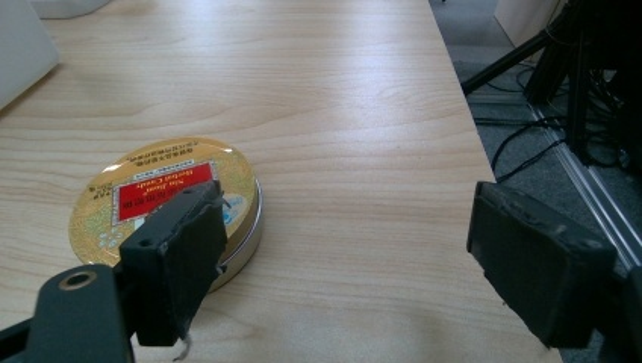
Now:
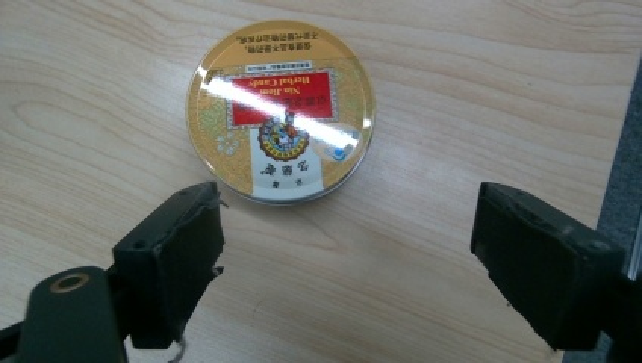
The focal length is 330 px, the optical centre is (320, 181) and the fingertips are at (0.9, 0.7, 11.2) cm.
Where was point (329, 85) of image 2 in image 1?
[211, 171]
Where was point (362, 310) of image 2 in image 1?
out of view
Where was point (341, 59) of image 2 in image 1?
[220, 152]
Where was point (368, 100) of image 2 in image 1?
[247, 173]
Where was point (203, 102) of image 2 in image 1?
[90, 210]
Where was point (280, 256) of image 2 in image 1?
out of view
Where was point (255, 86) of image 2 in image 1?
[142, 188]
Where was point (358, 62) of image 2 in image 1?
[235, 151]
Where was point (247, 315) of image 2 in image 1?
out of view
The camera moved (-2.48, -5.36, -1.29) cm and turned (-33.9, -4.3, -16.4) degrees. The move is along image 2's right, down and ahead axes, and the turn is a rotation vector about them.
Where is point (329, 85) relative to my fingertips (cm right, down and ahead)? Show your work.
Same point in image 1: (211, 171)
Lens distortion: small
With the camera's turn undone = (211, 171) rotated by (33.9, 4.3, 16.4) degrees = (256, -88)
Shift in y = -88 - 85 = -173 px
Pixels from centre = -88 - 181 = -269 px
Depth = (focal length * move down - pixels from centre * move ahead) / shift = (330 * (-5.36) - (-269) * (-1.29)) / (-173) = (-1768.8 - 347.01) / (-173) = -2115.81 / (-173) = 12.2 cm
Right of the camera = (x - centre x) * depth / focal length = (329 - 320) * 12.2 / 330 = 0.3 cm
Down from the camera = (y - centre y) * depth / focal length = (85 - 181) * 12.2 / 330 = -3.5 cm
Offset = (right, down, depth) - fingertips = (0.3, -3.5, 12.2) - (0.9, 0.7, 11.2) = (-0.6, -4.2, 1.0) cm
Between the fingers? no
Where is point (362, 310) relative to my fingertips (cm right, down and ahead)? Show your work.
Same point in image 1: out of view, so can't triangulate
Depth ≈ 13.3 cm
Right of the camera = (x - centre x) * depth / focal length = (362 - 320) * 13.3 / 330 = 1.7 cm
Down from the camera = (y - centre y) * depth / focal length = (310 - 181) * 13.3 / 330 = 5.2 cm
Offset = (right, down, depth) - fingertips = (1.7, 5.2, 13.3) - (0.9, 0.7, 11.2) = (0.8, 4.5, 2.1) cm
Between the fingers? no
